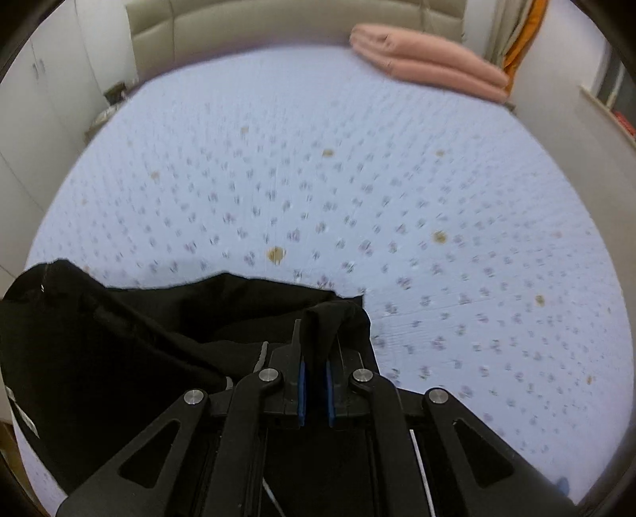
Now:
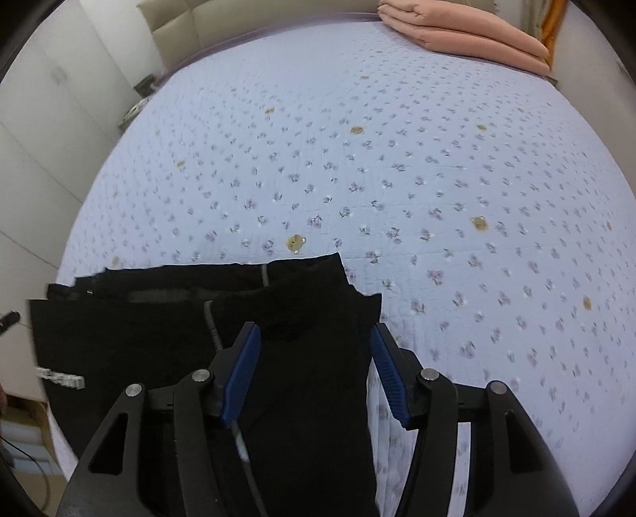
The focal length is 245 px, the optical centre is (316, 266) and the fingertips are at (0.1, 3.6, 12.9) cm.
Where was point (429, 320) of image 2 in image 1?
[402, 320]
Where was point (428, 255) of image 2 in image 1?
[397, 265]
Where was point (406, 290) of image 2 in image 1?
[379, 295]
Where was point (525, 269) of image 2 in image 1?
[482, 274]
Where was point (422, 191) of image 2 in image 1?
[389, 209]
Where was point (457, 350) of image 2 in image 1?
[429, 344]
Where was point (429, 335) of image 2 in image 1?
[403, 332]
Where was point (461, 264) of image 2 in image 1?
[426, 272]
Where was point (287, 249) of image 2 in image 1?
[268, 261]
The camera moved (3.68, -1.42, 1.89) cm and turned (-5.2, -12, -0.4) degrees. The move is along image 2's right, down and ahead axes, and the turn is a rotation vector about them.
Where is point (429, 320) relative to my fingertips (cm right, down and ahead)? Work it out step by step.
Same point in image 1: (402, 320)
Lens distortion: too large to triangulate
Depth ≈ 21.8 cm
Right of the camera ≈ 11.1 cm
Down from the camera ≈ 5.3 cm
Offset = (right, down, depth) - fingertips = (11.1, 5.3, 21.8) - (0.1, 3.6, 12.9) = (11.0, 1.7, 8.9) cm
Is that point where the fingertips would close? no
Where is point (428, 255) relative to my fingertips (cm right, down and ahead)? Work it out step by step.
Same point in image 1: (397, 265)
Lens distortion: too large to triangulate
Depth ≈ 24.3 cm
Right of the camera ≈ 12.1 cm
Down from the camera ≈ -1.2 cm
Offset = (right, down, depth) - fingertips = (12.1, -1.2, 24.3) - (0.1, 3.6, 12.9) = (12.0, -4.8, 11.4) cm
Is that point where the fingertips would close? no
